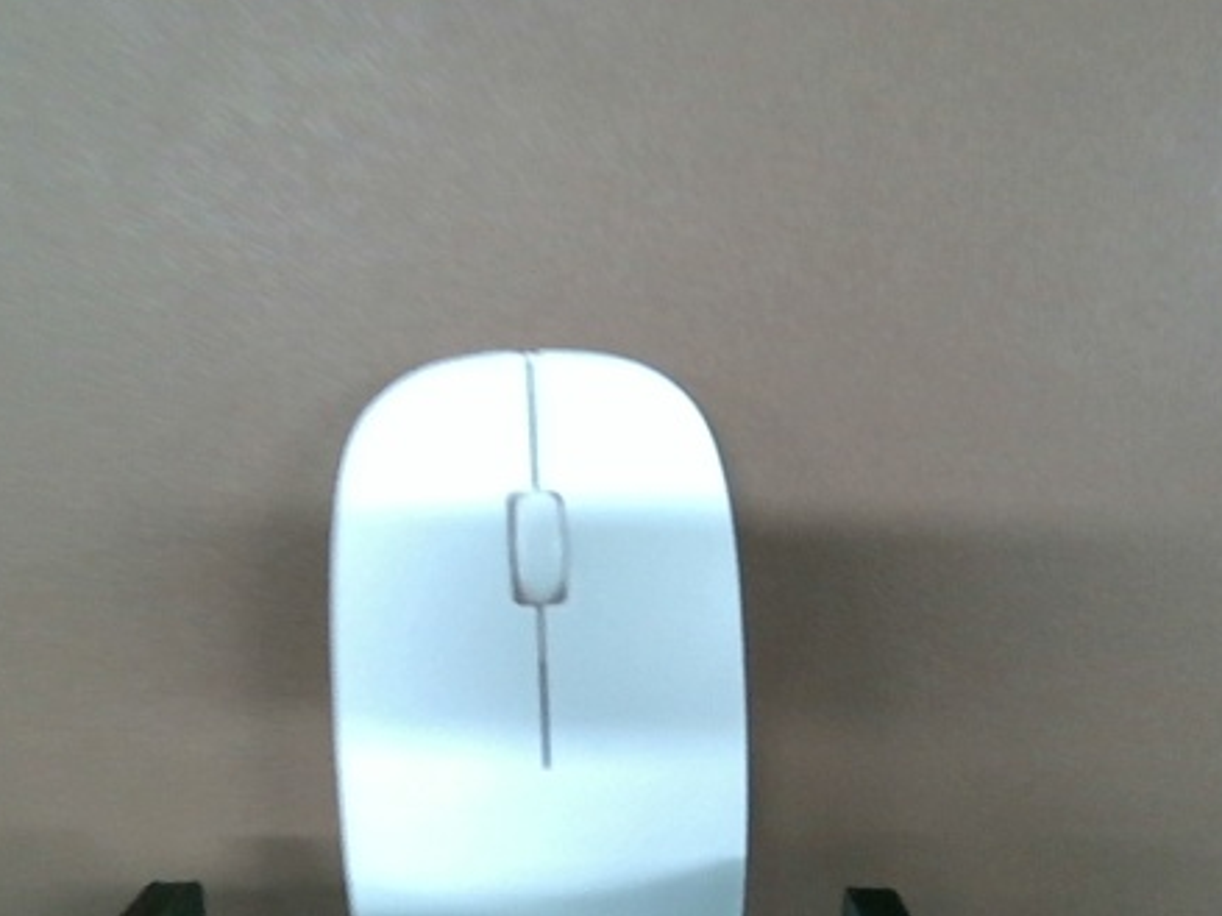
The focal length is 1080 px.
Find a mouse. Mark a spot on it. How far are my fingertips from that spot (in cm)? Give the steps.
Where the fingertips would meet: at (525, 912), depth ≈ 16.4 cm
Mouse: at (538, 633), depth ≈ 14.8 cm
Forward = object depth - fingertip depth = 14.8 - 16.4 = -1.6 cm
Right of the fingertips ≈ 0.3 cm
Down from the fingertips ≈ -4.5 cm
Distance = √(forward² + right² + down²) = √((-1.6)² + 0.3² + (-4.5)²) = 4.8 cm
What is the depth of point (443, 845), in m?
0.151
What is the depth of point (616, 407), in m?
0.153
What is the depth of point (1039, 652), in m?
0.179
